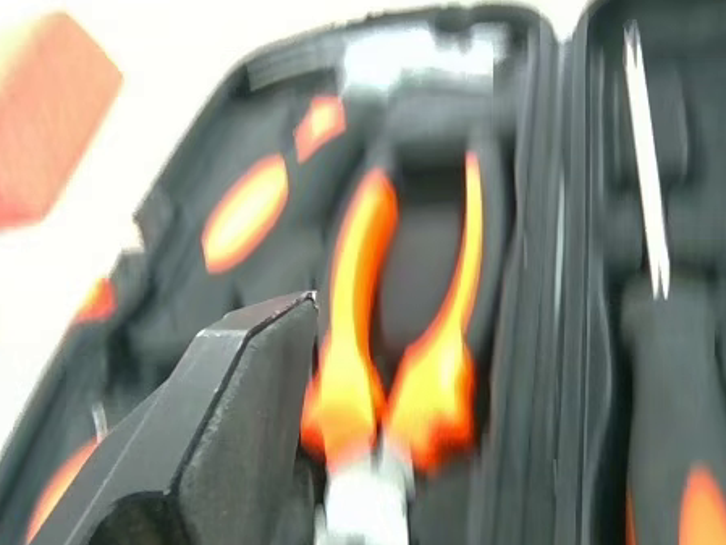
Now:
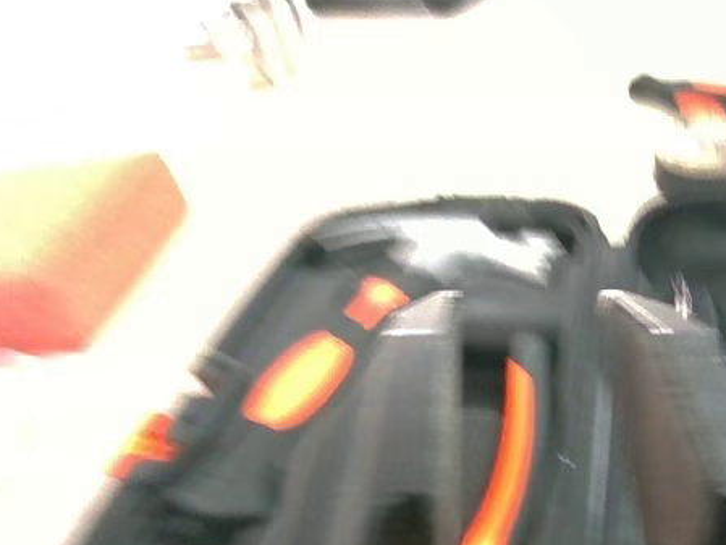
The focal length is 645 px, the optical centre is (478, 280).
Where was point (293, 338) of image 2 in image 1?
[233, 177]
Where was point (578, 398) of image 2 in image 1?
[534, 191]
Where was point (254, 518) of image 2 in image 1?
hidden
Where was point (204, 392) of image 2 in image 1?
[140, 244]
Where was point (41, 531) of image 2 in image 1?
[11, 399]
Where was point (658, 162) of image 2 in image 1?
out of view
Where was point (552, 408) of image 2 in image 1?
[507, 205]
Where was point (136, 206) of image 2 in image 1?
[52, 69]
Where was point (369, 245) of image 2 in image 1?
[308, 71]
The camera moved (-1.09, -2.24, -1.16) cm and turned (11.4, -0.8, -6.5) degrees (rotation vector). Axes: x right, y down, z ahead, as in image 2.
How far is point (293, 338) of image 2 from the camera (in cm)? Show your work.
Same point in image 1: (233, 177)
Lens distortion: small
With the camera's turn undone = (233, 177) rotated by (-11.4, 0.8, 6.5) degrees = (253, 280)
Disparity in y = 280 - 338 = -58 px
Pixels from centre = 280 - 280 = 0 px
Depth = (focal length * move down - pixels from centre * move ahead) / disparity = (645 * (-2.24) - 0 * (-1.16)) / (-58) = (-1444.8 - 0) / (-58) = -1444.8 / (-58) = 24.9 cm
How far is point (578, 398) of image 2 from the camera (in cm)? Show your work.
Same point in image 1: (534, 191)
Lens distortion: small
With the camera's turn undone = (534, 191) rotated by (-11.4, 0.8, 6.5) degrees = (545, 327)
Disparity in y = 327 - 398 = -71 px
Pixels from centre = 327 - 280 = 47 px
Depth = (focal length * move down - pixels from centre * move ahead) / disparity = (645 * (-2.24) - 47 * (-1.16)) / (-71) = (-1444.8 - (-54.52)) / (-71) = -1390.28 / (-71) = 19.6 cm
